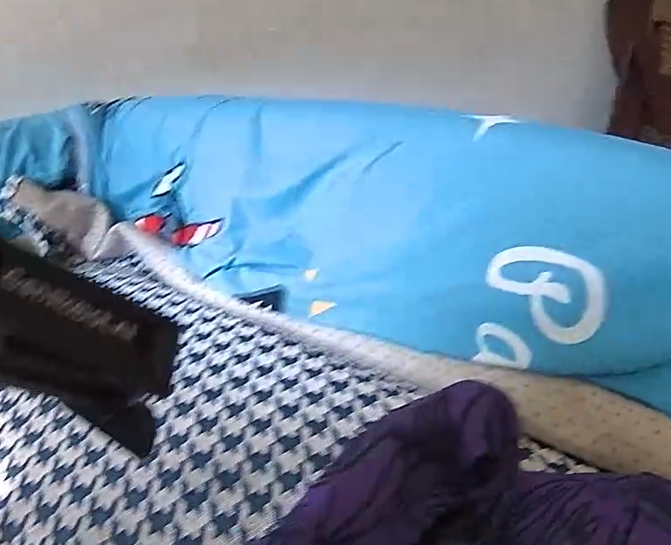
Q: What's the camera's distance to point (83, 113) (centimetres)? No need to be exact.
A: 73 centimetres
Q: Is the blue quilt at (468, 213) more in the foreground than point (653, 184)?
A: no
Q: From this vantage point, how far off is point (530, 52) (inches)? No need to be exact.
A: 51 inches
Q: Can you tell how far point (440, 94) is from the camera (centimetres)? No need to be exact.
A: 120 centimetres
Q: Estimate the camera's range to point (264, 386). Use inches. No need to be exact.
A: 17 inches
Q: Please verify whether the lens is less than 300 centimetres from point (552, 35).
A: yes
